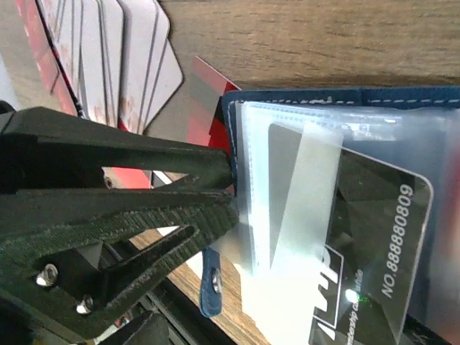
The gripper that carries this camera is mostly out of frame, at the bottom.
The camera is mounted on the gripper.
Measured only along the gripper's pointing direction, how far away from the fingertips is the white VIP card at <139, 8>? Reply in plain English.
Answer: The approach-axis offset between the TCP and the white VIP card at <139, 8> is 10.5 cm.
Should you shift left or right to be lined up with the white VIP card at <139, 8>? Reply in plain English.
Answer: The side of the gripper that the white VIP card at <139, 8> is on is the left.
